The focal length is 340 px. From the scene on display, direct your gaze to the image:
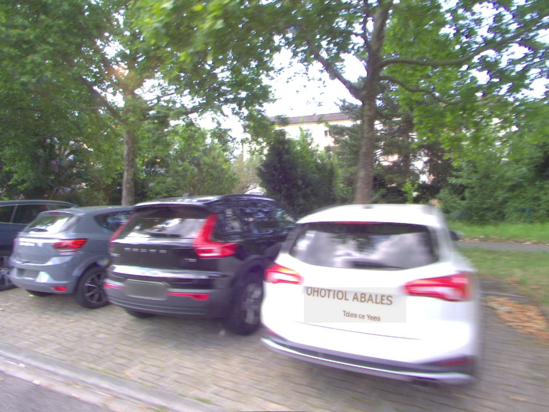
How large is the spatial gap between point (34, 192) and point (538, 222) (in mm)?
32795

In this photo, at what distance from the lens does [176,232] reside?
3614 mm

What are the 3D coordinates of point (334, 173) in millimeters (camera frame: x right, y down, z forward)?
(2878, -1520, 16353)

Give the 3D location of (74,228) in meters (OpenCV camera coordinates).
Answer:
(-2.96, 0.32, 4.95)

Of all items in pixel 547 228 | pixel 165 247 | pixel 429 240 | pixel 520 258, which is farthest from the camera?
pixel 547 228

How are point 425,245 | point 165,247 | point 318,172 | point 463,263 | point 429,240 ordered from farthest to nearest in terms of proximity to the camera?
point 318,172, point 165,247, point 463,263, point 429,240, point 425,245

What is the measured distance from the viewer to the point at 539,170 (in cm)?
1942

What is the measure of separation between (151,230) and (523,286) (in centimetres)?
600

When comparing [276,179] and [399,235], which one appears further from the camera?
[276,179]

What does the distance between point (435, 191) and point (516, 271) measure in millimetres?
20439

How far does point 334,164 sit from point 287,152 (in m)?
2.32

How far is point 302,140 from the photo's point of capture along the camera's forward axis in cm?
1742

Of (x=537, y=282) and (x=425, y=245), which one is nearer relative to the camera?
(x=425, y=245)

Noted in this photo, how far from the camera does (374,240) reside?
8.54ft

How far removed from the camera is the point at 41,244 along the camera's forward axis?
479 cm

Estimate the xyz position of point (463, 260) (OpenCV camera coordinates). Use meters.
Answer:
(1.60, 0.45, 2.87)

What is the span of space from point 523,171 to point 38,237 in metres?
17.2

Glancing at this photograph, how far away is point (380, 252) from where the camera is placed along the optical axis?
2.49 m

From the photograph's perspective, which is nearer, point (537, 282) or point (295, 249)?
point (295, 249)

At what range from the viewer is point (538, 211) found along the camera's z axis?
1666 cm

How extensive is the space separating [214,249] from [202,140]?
15.2 m

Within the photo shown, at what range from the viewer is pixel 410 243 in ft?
8.40

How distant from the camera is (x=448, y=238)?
8.49ft
